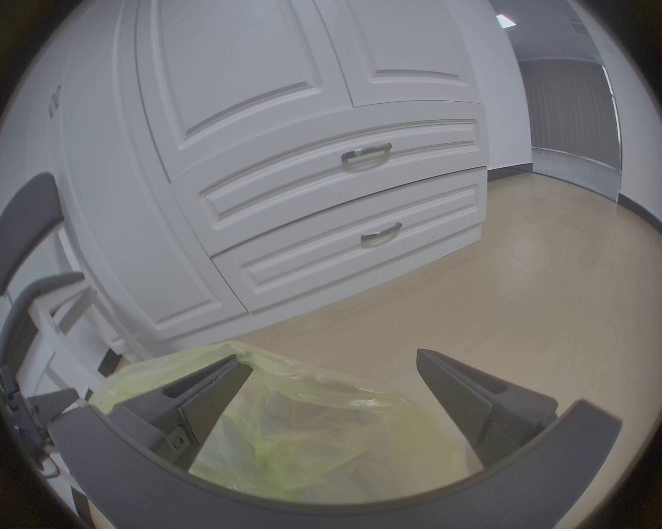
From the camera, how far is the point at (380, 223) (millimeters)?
412 millimeters
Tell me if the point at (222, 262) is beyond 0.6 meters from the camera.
No
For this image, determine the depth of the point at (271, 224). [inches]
14.1 inches
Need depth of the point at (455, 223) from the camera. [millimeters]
455 millimeters
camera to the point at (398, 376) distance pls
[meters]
0.292 meters
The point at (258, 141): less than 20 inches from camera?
Yes
